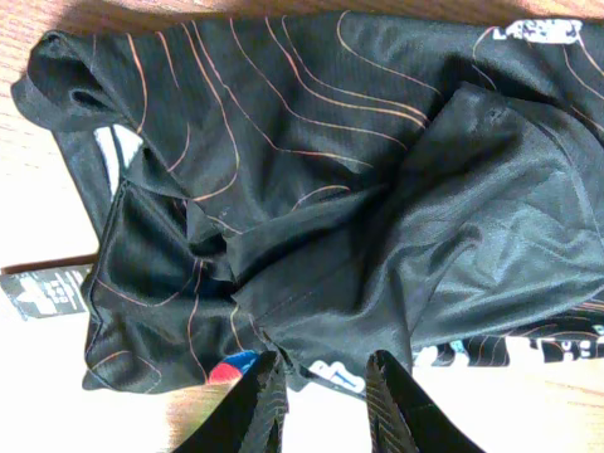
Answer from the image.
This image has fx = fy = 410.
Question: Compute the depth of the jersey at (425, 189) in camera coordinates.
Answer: 16 centimeters.

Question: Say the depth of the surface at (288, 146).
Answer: 17 centimeters.

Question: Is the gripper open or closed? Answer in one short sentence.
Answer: The gripper is open, with a gap between its fingers.

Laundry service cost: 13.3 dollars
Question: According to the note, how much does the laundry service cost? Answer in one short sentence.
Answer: The laundry service costs 13.3 dollars.

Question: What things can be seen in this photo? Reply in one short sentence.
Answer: A crumpled dark garment with thin wavy lines, a flat strip with a pale pattern, a light wooden surface and black gripper fingers are in view.

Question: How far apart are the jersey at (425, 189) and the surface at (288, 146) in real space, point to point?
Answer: 6 centimeters.

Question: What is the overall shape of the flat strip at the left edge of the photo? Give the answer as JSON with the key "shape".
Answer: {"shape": "rectangular"}

